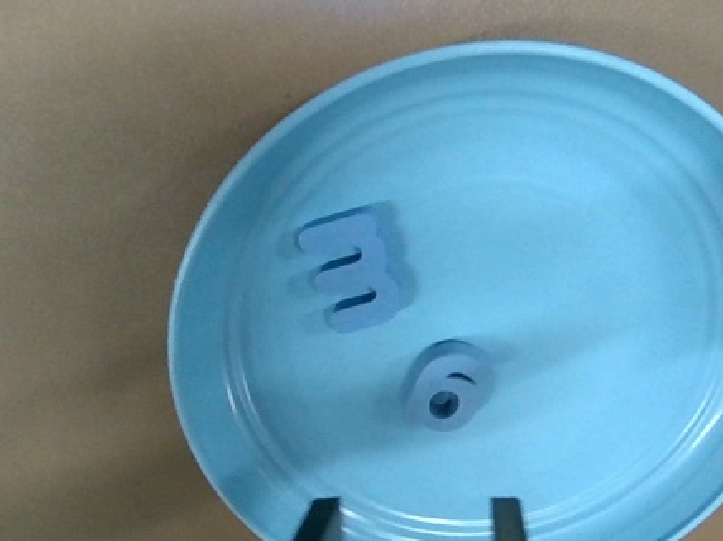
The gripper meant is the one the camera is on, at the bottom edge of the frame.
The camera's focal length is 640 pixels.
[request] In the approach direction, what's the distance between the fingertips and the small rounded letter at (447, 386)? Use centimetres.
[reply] Approx. 5.9 cm.
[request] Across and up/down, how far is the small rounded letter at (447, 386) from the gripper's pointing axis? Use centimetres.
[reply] Right: 0.8 cm / up: 2.2 cm.
